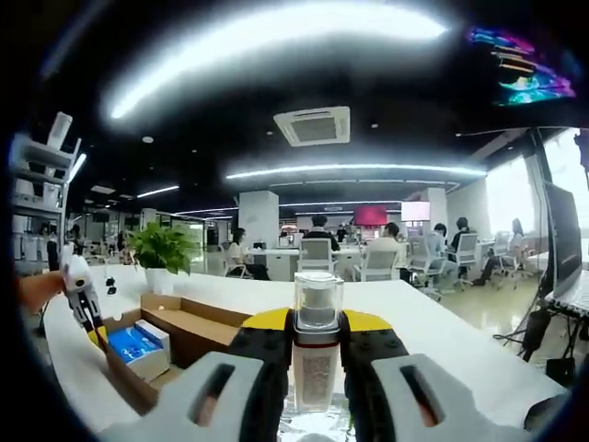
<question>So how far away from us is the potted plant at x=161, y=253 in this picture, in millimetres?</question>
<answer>639</answer>
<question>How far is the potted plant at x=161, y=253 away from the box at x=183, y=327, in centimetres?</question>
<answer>52.5</answer>
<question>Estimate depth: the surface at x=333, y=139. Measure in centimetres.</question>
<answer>276.5</answer>
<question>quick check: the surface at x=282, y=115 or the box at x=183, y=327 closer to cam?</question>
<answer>box at x=183, y=327</answer>
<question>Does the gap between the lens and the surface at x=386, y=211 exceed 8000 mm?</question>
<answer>No</answer>
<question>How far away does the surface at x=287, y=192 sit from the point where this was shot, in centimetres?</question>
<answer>528.4</answer>
